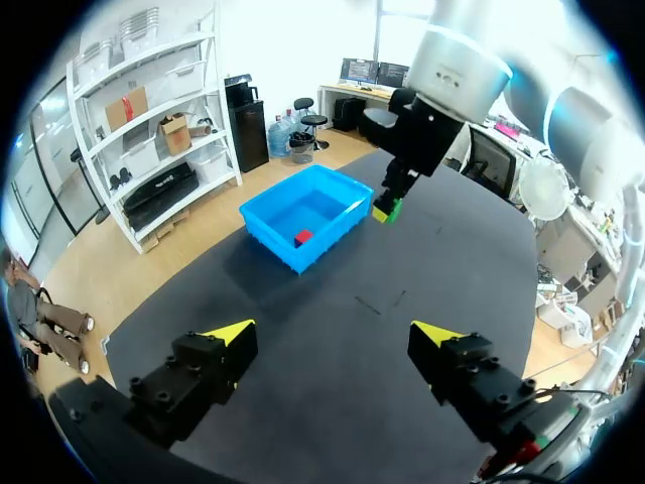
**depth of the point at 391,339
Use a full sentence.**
In camera coordinates, the point at 391,339 has a depth of 29.9 centimetres.

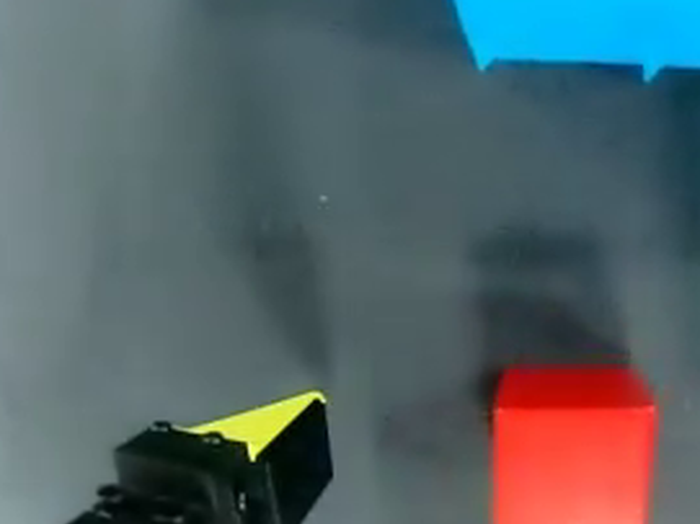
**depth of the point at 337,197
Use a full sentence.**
In camera coordinates, the point at 337,197 has a depth of 12.4 centimetres.

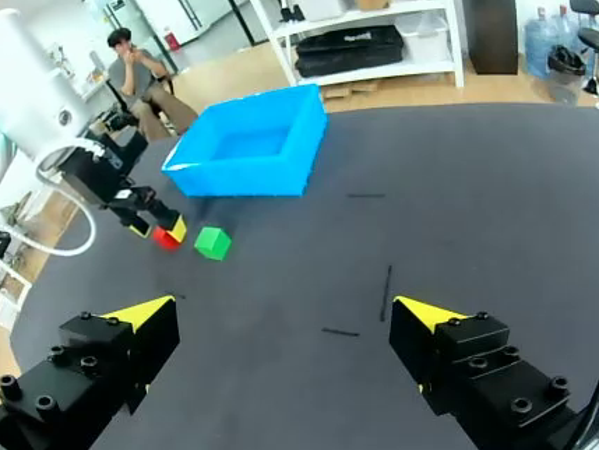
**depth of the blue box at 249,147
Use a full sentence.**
In camera coordinates, the blue box at 249,147 has a depth of 49.2 centimetres.

